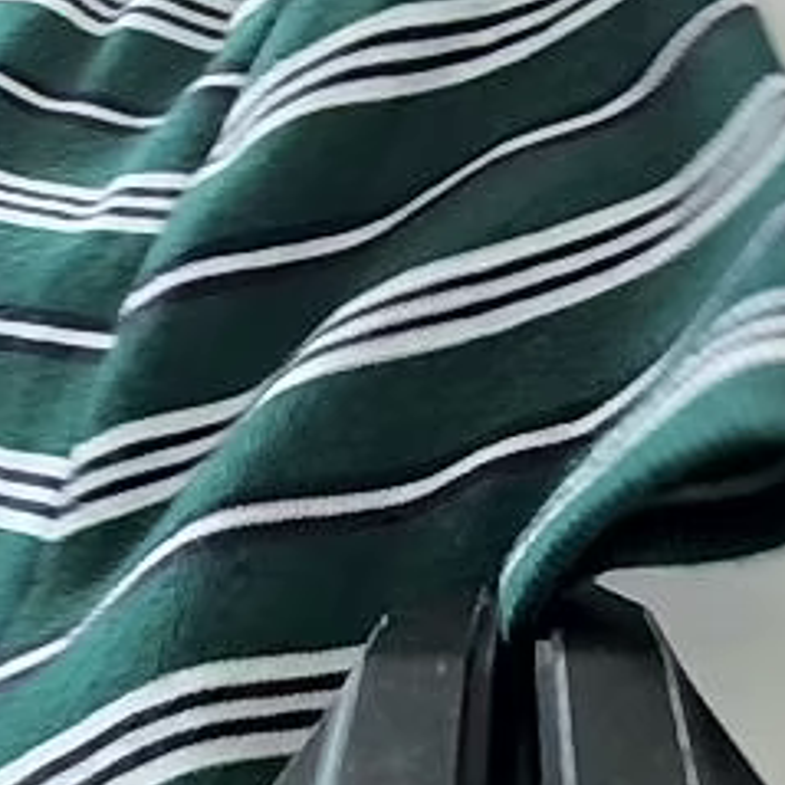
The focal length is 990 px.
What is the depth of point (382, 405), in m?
0.100
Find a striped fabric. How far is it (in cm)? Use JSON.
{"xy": [310, 320], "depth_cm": 11.3}
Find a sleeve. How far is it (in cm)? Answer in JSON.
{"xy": [520, 123], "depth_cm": 11.8}
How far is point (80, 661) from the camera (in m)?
0.095
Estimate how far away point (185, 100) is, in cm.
14.0
